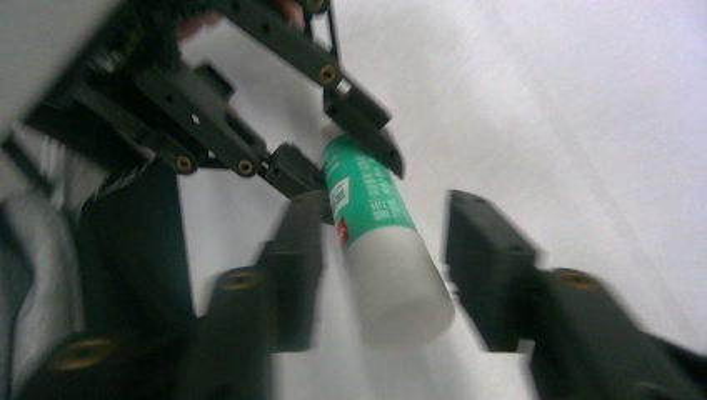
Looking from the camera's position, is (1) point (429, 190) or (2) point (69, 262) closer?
(1) point (429, 190)

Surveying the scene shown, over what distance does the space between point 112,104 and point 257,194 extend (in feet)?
0.291

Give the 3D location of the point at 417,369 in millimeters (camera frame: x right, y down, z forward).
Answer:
(27, 72, 153)

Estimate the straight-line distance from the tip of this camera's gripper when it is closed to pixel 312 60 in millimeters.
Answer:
56

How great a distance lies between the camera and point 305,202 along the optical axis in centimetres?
10.4

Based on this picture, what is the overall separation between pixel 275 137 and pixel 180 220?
7.1 centimetres

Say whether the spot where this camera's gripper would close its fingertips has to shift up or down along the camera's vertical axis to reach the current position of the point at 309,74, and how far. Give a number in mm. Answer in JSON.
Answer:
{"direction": "up", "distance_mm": 48}

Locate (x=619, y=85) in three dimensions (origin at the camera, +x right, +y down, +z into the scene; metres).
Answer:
(0.125, -0.053, 0.168)

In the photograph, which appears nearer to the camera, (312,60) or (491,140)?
(312,60)

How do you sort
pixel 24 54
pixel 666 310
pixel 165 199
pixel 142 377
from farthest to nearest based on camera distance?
pixel 165 199 → pixel 666 310 → pixel 24 54 → pixel 142 377

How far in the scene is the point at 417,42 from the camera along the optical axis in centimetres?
20.2

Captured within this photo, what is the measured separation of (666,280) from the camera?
0.141 m

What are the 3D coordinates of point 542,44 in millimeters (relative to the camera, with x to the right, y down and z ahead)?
(97, -79, 184)

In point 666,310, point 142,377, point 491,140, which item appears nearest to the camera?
point 142,377

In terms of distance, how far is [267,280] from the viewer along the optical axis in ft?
0.223

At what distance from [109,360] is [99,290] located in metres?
0.185

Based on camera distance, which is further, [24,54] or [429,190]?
[429,190]

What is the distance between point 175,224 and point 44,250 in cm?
8.8

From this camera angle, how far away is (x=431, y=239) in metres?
0.168

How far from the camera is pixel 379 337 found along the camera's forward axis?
97mm

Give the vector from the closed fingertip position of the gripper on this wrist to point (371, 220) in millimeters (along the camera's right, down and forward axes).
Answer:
(-3, 0, -1)

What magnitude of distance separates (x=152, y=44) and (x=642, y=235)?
196 millimetres

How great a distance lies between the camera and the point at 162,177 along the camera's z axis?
214 mm

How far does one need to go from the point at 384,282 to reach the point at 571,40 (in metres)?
0.166

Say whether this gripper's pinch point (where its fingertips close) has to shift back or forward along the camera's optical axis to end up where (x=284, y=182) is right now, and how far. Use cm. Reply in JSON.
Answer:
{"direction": "forward", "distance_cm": 2.6}

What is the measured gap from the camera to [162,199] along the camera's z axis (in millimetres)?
209

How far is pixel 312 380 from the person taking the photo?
0.161 m
